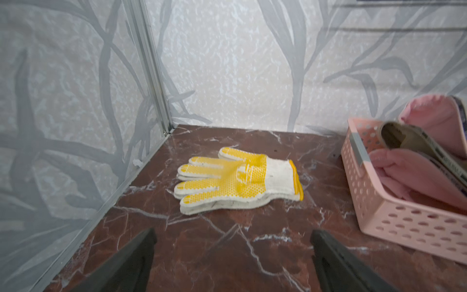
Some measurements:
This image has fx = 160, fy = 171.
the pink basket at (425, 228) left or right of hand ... Right.
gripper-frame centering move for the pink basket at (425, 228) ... Right: 23cm and down: 9cm.
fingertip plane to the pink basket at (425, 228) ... 7cm.
